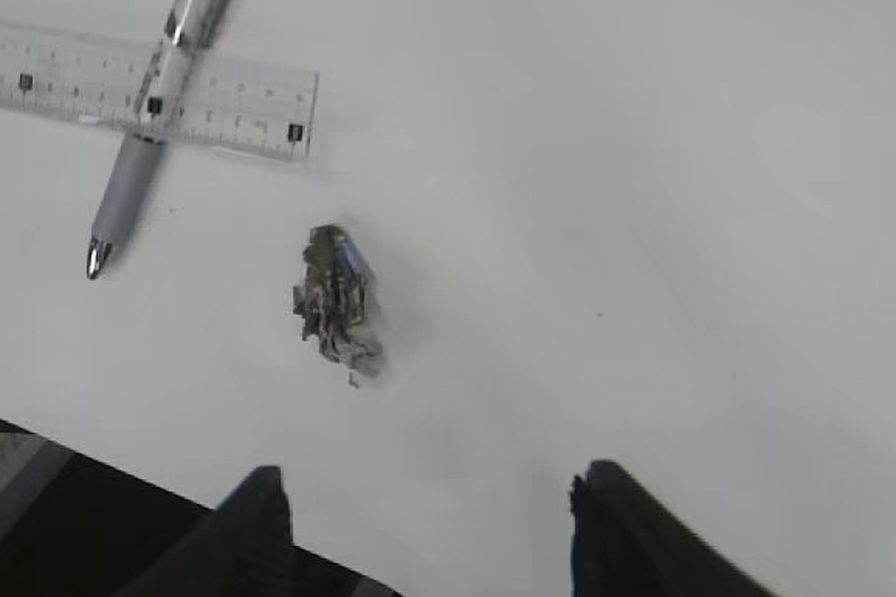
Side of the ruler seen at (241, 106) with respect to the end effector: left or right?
left
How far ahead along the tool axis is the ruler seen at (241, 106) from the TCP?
~153 millimetres
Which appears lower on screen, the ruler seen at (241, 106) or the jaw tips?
the jaw tips
